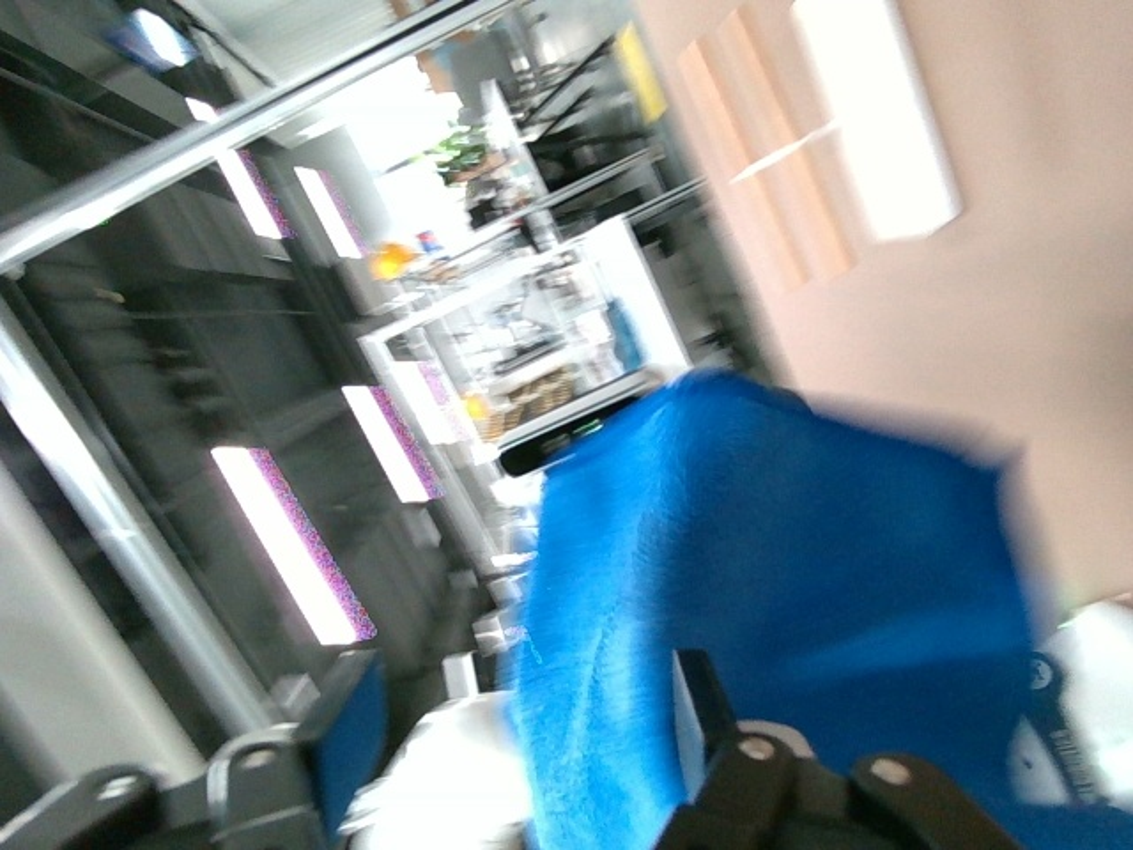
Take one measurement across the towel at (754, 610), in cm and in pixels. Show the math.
Physical span ~ 15.6 cm
Opposite edges: (523, 610), (1032, 610)
Span in pixels = 1032 - 523 = 509 px
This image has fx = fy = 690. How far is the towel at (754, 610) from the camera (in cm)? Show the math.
Distance from the camera = focal length * physical span / span in pixels = 690 * 15.6 / 509 = 21.1 cm
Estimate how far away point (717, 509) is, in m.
0.20
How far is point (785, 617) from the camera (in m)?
0.20
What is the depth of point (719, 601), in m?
0.19
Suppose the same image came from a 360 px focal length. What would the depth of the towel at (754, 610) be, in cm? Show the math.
Distance from the camera = focal length * physical span / span in pixels = 360 * 15.6 / 509 = 11.0 cm
